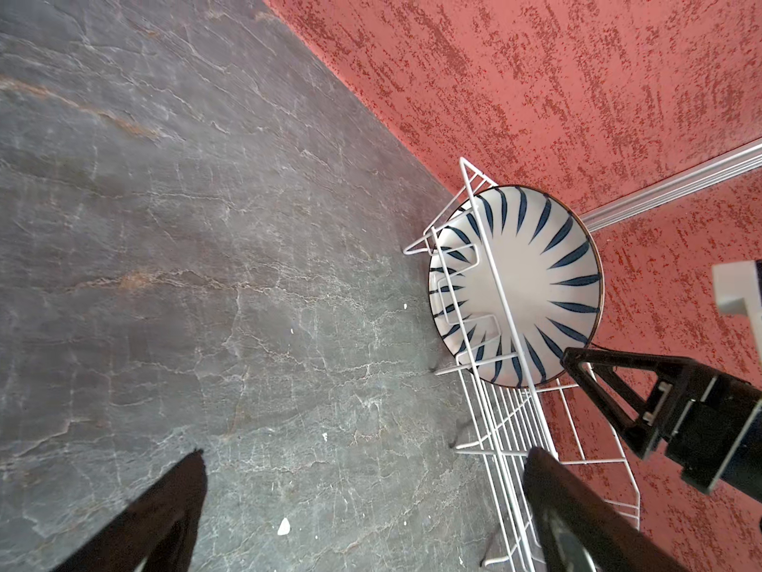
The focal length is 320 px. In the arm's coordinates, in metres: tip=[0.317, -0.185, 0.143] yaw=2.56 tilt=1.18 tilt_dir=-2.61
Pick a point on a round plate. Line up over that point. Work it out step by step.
Round plate: pixel (545, 253)
Going straight down, the gripper lands at: (180, 476)
Error right in the image ≈ 0.234 m
Error up in the image ≈ 0.175 m
Image right, in the arm's axes = (cos(yaw), sin(yaw)) = (cos(2.56), sin(2.56)) = (-0.836, 0.549)
Image up, in the arm's axes = (-sin(yaw), cos(yaw)) = (-0.549, -0.836)
Move = error right * image right + error up * image up = 0.234 * (-0.836, 0.549) + 0.175 * (-0.549, -0.836) = (-0.292, -0.018) m
Goal = tip + move = (0.317, -0.185) + (-0.292, -0.018) = (0.025, -0.203) m
Distance to move = sqrt((-0.292)^2 + (-0.018)^2) = 0.293 m
Lined up before the move (within 0.02 m)? 0.293 >= 0.02, so no
